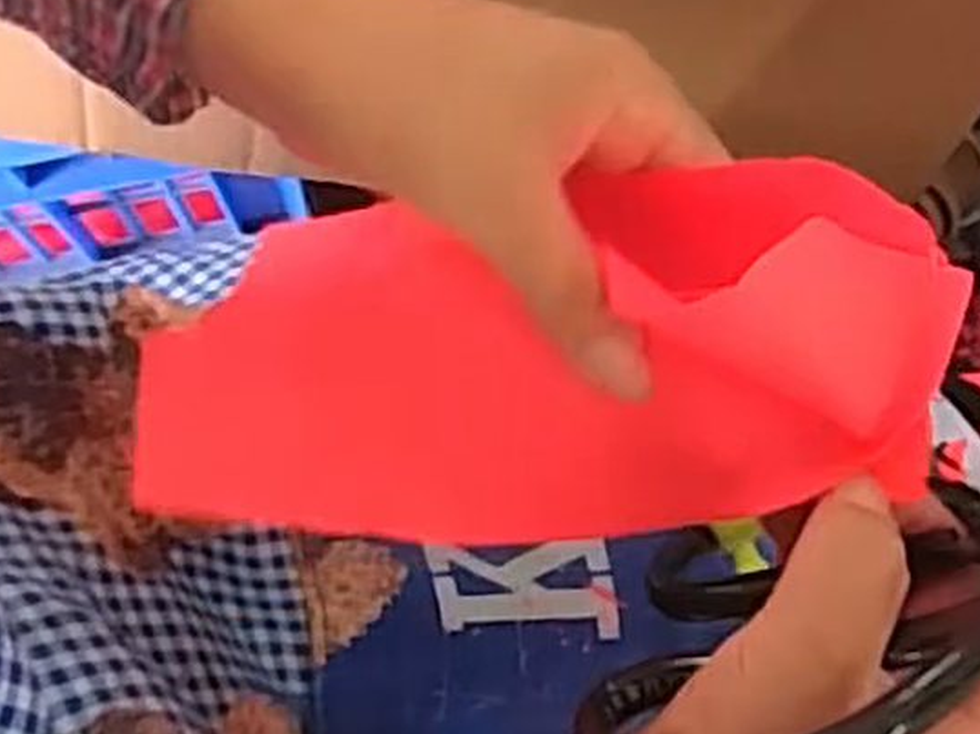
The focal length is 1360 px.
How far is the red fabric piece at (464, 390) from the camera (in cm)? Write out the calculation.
Edges: (137, 401), (964, 322)
Physical size ~ 20.7 cm
Size in the image = sqrt((964 - 137)**2 + (401 - 322)**2) = 831 px
Distance from the camera = focal length * physical size / size in the image = 1360 * 20.7 / 831 = 33.9 cm
